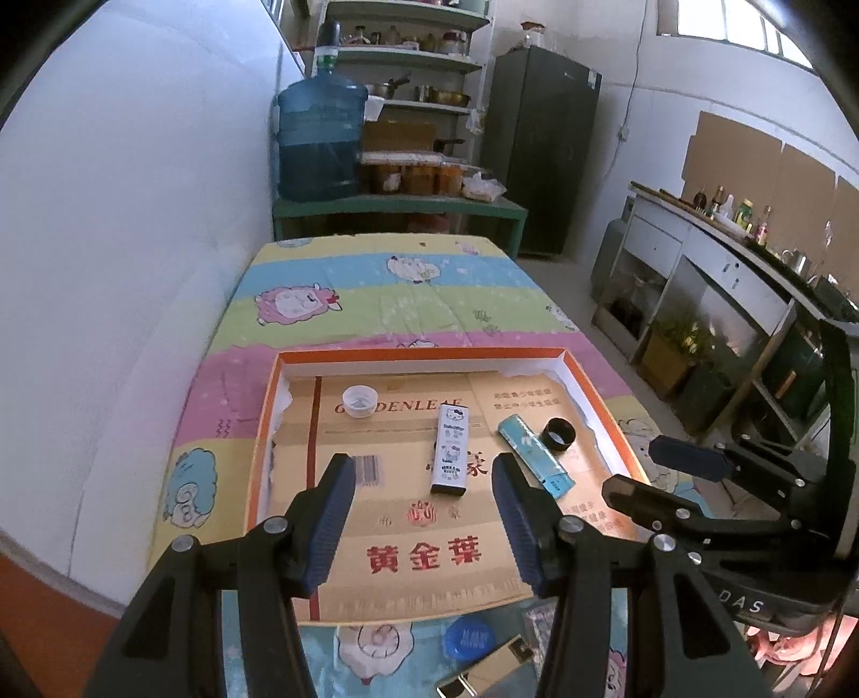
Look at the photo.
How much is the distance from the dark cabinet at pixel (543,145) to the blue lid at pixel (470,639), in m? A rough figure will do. 2.22 metres
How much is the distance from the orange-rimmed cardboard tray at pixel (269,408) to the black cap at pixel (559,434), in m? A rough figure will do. 0.25 metres
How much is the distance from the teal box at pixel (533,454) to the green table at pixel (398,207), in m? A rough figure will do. 0.87 metres
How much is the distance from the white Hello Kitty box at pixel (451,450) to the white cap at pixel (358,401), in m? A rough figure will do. 0.09 metres
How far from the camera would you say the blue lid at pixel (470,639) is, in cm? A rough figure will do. 15 centimetres
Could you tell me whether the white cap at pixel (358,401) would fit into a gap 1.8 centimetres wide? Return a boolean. false
